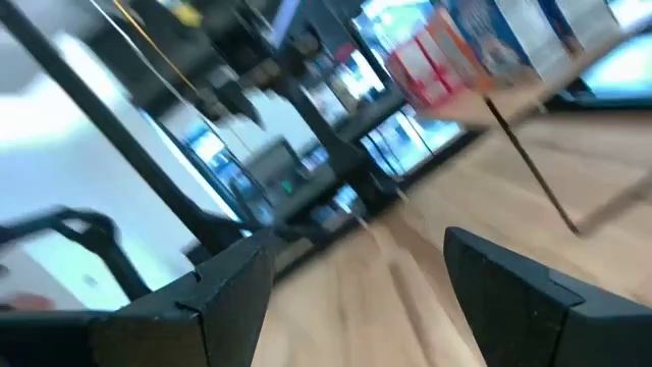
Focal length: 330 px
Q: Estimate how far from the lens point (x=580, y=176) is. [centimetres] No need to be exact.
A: 41 centimetres
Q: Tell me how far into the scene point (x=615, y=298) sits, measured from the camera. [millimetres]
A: 61 millimetres
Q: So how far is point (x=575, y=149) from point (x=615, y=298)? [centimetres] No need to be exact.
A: 51 centimetres
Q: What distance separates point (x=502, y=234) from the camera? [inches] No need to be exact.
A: 17 inches
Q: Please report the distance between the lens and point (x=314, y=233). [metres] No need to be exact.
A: 0.77 metres
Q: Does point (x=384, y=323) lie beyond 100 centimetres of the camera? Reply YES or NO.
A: NO
